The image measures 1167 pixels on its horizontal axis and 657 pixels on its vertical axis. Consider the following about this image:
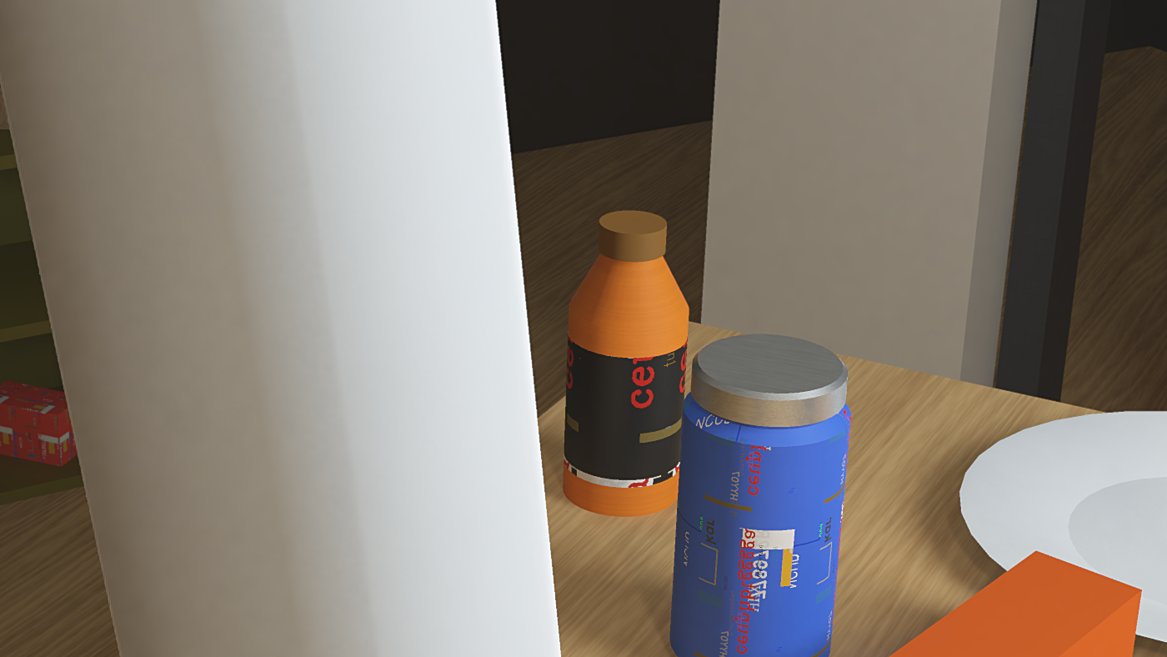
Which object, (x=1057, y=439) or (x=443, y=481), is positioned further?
(x=1057, y=439)

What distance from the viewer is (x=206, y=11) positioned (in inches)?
12.73

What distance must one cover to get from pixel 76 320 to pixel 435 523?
65 millimetres

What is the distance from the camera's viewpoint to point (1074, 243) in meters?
2.83

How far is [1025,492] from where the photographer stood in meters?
1.07

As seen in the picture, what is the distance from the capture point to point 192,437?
35.8 centimetres

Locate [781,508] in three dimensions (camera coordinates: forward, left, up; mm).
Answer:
(884, -75, -69)

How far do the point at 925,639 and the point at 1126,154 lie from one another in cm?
357.1

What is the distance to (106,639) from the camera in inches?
102.58

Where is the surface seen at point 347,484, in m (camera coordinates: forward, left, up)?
(0.361, 0.037, -0.024)

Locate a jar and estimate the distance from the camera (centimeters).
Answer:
(759, 499), 88.3 centimeters

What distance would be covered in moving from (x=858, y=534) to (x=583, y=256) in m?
2.71

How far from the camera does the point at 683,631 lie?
924 mm

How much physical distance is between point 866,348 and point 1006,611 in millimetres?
1837

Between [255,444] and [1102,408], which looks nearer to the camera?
[255,444]

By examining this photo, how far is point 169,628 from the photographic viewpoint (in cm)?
37.9

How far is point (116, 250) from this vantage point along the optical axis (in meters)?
0.34

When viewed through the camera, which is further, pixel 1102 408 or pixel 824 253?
pixel 1102 408
